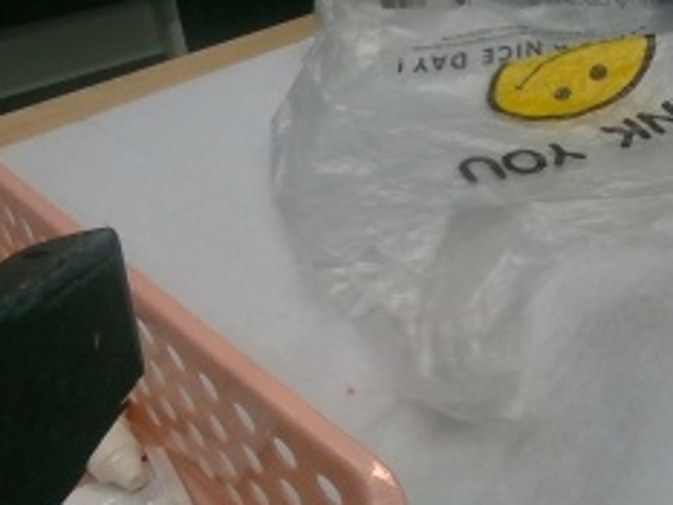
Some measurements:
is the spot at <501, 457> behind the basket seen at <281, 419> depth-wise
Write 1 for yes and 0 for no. 1
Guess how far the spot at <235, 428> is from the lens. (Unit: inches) 6.4 inches from the camera.
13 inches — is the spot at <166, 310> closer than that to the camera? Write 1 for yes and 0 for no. 1
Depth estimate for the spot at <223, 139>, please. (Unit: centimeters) Somewhere near 42.7 centimeters.
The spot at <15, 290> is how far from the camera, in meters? Its depth is about 0.069 meters.
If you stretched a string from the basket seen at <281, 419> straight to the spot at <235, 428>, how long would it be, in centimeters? Straight line: 2.9 centimeters.
